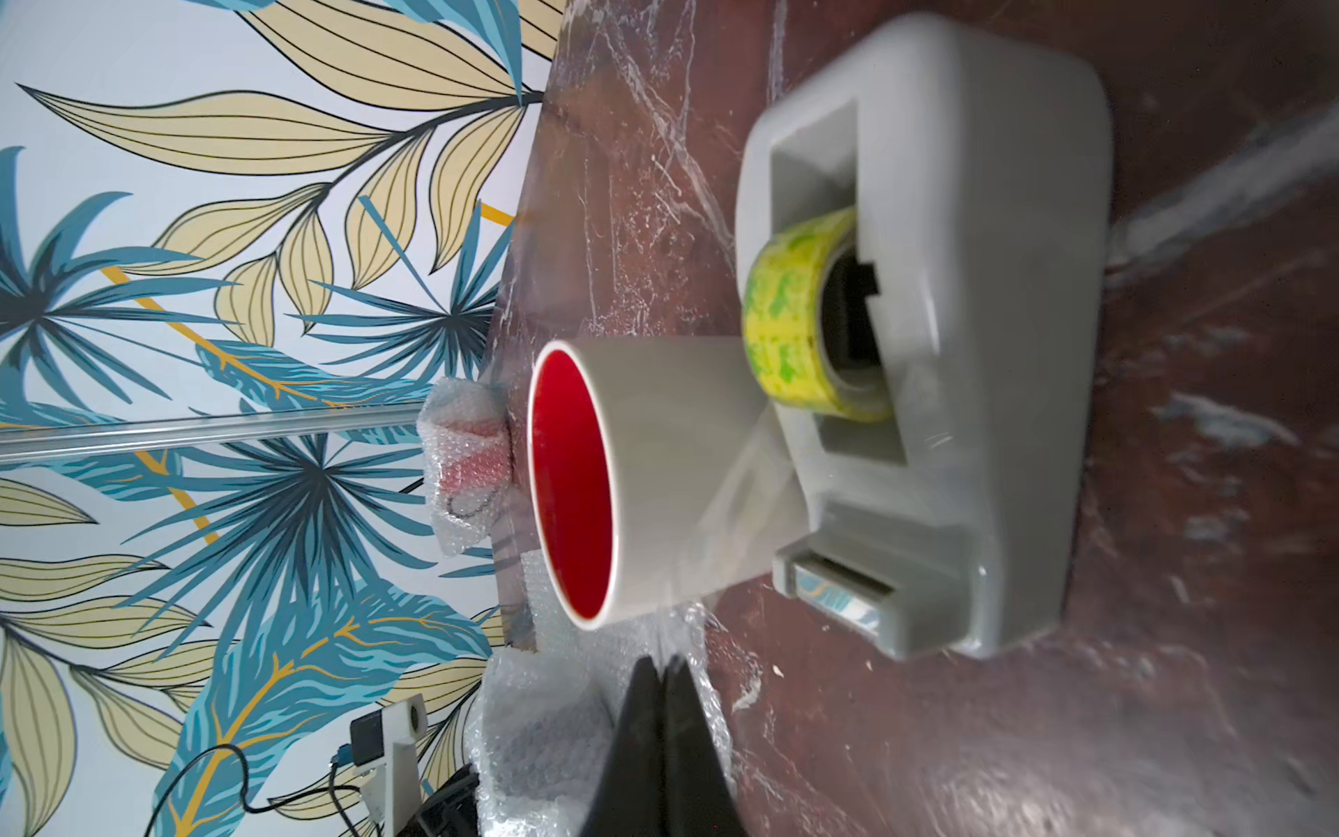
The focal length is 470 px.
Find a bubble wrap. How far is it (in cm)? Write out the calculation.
Pixel: (462, 416)
Edge pixels: (456, 379), (477, 543)
Size in the image = sqrt((477 - 456)**2 + (543 - 379)**2) = 165 px
Real size ~ 20.6 cm
Distance from the camera = focal length * real size / size in the image = 470 * 20.6 / 165 = 58.7 cm
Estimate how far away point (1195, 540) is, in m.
0.09
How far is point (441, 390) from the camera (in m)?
0.63
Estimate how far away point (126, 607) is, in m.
0.68
